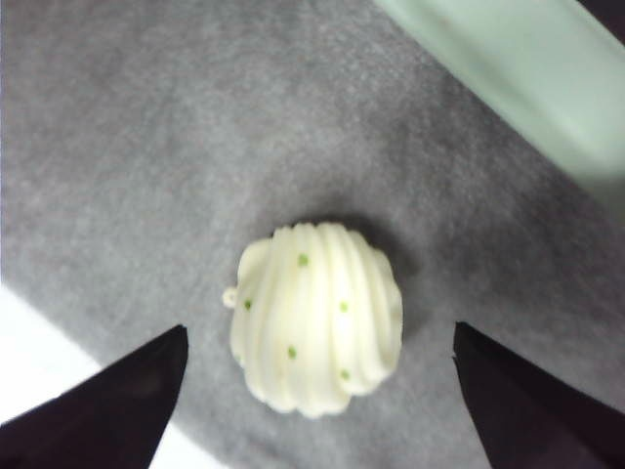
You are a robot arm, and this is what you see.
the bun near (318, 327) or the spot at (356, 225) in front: bun near (318, 327)
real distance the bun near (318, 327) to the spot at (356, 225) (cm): 3.9
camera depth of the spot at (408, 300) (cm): 14.6
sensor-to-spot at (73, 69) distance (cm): 14.3
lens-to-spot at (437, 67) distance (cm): 13.4
